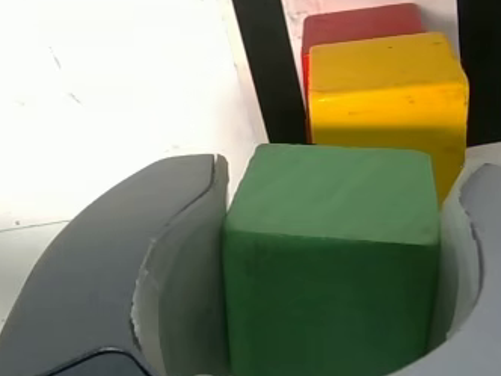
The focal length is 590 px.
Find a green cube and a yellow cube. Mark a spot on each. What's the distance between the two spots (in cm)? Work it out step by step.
Green cube: pixel (332, 260), depth ≈ 10.7 cm
Yellow cube: pixel (387, 97), depth ≈ 14.9 cm
Gap in the image plane ≈ 4.4 cm
Depth gap = 14.9 − 10.7 = 4.2 cm
Total distance = √(gap in the image plane² + depth gap²) = √(4.4² + 4.2²) = 6.1 cm
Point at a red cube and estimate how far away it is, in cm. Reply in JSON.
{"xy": [361, 23], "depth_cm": 20.5}
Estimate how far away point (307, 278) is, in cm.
10.9
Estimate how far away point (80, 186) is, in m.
0.280
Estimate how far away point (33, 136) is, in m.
0.267
